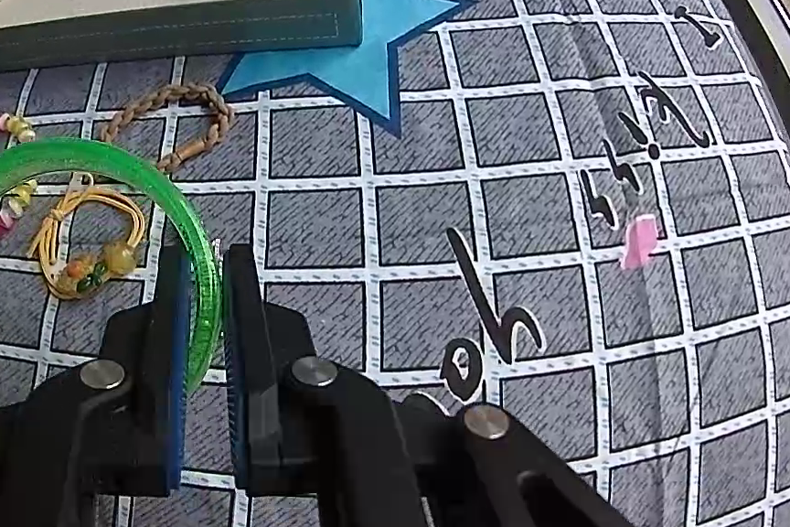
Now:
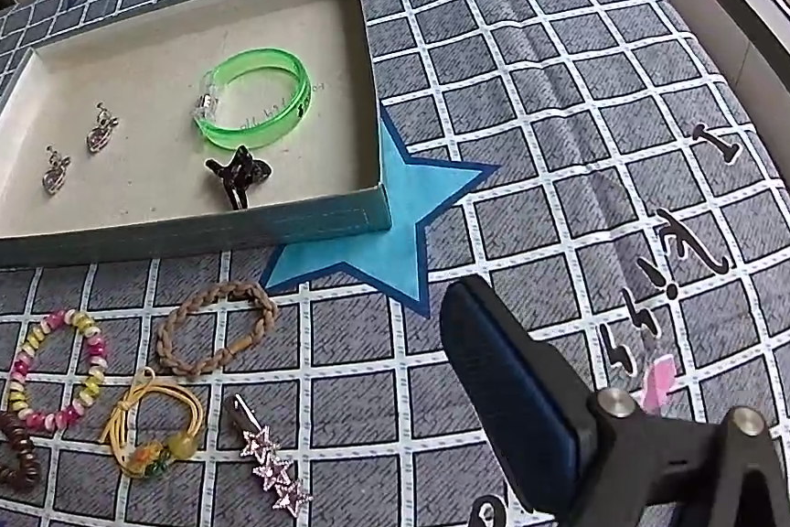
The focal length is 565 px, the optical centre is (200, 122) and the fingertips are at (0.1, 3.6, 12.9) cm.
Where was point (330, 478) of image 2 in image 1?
[287, 305]
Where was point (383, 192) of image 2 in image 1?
out of view
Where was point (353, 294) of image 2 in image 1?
[317, 105]
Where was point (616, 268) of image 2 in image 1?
[597, 117]
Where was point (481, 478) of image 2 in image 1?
[455, 317]
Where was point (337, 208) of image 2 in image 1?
[306, 10]
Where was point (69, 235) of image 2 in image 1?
[12, 30]
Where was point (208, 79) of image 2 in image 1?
out of view
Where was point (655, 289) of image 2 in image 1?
[636, 145]
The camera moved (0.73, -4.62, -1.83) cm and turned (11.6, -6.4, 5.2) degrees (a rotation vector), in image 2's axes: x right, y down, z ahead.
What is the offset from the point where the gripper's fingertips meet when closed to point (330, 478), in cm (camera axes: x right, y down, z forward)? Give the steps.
In image 1: (287, 305)
Lens distortion: too large to triangulate
Estimated depth ≈ 19.7 cm
Right of the camera ≈ 5.4 cm
Down from the camera ≈ 14.9 cm
Offset = (right, down, depth) - fingertips = (5.4, 14.9, 19.7) - (0.1, 3.6, 12.9) = (5.3, 11.3, 6.8) cm
Is that point where the fingertips would close? no
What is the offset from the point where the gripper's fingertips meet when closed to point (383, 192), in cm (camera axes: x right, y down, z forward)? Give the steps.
In image 1: out of view, so can't triangulate
Estimated depth ≈ 24.9 cm
Right of the camera ≈ 8.4 cm
Down from the camera ≈ 3.2 cm
Offset = (right, down, depth) - fingertips = (8.4, 3.2, 24.9) - (0.1, 3.6, 12.9) = (8.3, -0.4, 12.0) cm
Is that point where the fingertips would close? no
